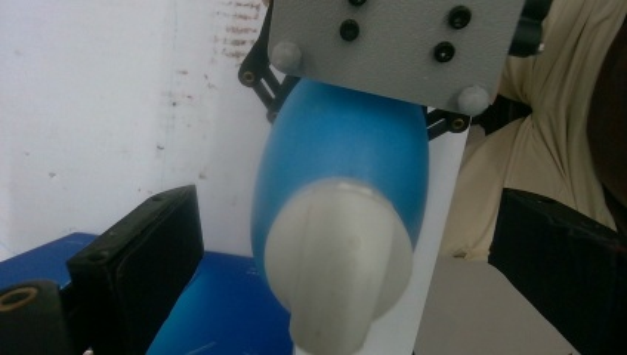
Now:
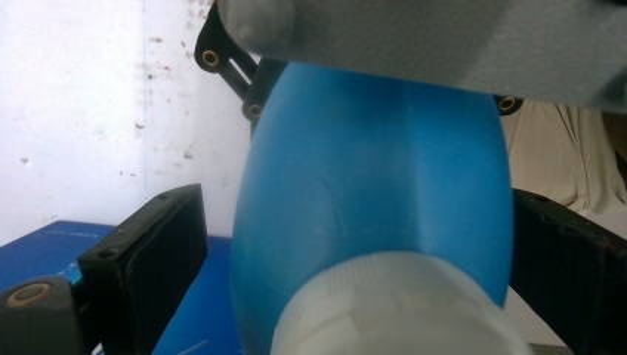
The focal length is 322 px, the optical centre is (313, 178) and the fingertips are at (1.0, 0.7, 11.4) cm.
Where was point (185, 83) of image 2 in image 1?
[205, 110]
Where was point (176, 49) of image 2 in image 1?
[199, 81]
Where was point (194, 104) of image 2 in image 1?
[212, 129]
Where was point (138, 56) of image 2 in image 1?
[165, 86]
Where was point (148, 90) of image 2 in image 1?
[171, 116]
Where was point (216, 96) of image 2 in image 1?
[232, 123]
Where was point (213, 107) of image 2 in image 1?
[229, 132]
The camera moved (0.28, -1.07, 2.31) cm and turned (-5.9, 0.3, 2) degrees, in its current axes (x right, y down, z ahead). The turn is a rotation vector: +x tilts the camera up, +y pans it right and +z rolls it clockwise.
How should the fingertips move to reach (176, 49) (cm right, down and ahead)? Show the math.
Same point in image 1: (199, 81)
Lens distortion: small
With the camera's turn undone = (199, 81) rotated by (5.9, -0.3, -2) degrees = (189, 48)
Shift in x = 189 − 176 = 13 px
Pixels from centre = 189 − 313 = -124 px
Depth = (focal length × move right − pixels from centre × move ahead) ÷ shift = (322 × 0.28 − (-124) × 2.31) ÷ 13 = (90.16 − (-286.44)) ÷ 13 = 376.6 ÷ 13 = 29.0 cm
Right of the camera = (x − centre x) × depth ÷ focal length = (176 − 313) × 29.0 ÷ 322 = -12.3 cm
Down from the camera = (y − centre y) × depth ÷ focal length = (49 − 178) × 29.0 ÷ 322 = -11.6 cm
From the fingertips = (right, down, depth) − fingertips = (-12.3, -11.6, 29.0) − (1.0, 0.7, 11.4) = (-13.3, -12.3, 17.6) cm
Between the fingers? no
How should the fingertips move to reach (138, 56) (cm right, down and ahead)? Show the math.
Same point in image 1: (165, 86)
Lens distortion: small
With the camera's turn undone = (165, 86) rotated by (5.9, -0.3, -2) degrees = (154, 54)
Shift in x = 154 − 138 = 16 px
Pixels from centre = 154 − 313 = -159 px
Depth = (focal length × move right − pixels from centre × move ahead) ÷ shift = (322 × 0.28 − (-159) × 2.31) ÷ 16 = (90.16 − (-367.29)) ÷ 16 = 457.45 ÷ 16 = 28.6 cm
Right of the camera ≈ -15.8 cm
Down from the camera ≈ -10.9 cm
From the fingertips = (right, down, depth) − fingertips = (-15.8, -10.9, 28.6) − (1.0, 0.7, 11.4) = (-16.8, -11.6, 17.2) cm
Between the fingers? no
